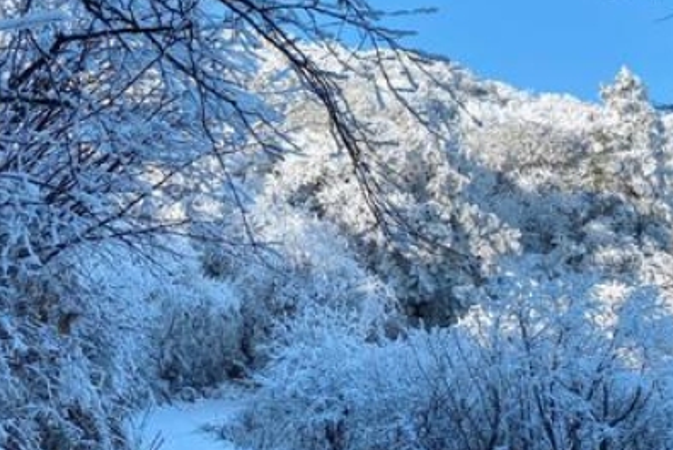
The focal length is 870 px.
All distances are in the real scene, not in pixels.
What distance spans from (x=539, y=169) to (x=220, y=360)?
1599 cm

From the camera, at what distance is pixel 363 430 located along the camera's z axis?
1069 centimetres

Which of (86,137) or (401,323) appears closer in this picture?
(86,137)

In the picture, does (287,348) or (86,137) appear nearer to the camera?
(86,137)

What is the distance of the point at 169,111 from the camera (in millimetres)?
4637

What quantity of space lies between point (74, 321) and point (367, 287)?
16.6 metres

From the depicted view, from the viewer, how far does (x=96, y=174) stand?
3.99 metres

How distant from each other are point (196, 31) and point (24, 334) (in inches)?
119

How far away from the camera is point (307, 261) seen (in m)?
22.4

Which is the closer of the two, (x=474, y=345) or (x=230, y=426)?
(x=474, y=345)

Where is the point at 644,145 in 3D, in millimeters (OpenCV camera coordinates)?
(10325, -2768, 31172)

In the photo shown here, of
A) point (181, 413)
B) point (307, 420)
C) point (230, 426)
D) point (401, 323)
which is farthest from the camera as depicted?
point (401, 323)

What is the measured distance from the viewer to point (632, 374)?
9.23 metres

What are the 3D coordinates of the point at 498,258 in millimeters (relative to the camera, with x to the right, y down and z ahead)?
(4599, 903, 26400)

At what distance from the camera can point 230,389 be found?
63.5 feet

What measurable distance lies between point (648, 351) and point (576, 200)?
22434 mm

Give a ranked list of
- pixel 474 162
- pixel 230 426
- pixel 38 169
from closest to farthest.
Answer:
pixel 38 169
pixel 230 426
pixel 474 162

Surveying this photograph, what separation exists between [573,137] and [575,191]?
2022 millimetres

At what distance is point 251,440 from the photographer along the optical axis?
12804mm

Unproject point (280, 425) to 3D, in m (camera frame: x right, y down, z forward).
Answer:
(-0.83, 2.83, 12.80)

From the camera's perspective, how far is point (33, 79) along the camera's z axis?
3.68m

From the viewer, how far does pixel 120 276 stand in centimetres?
654

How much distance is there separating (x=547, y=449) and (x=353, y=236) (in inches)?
709
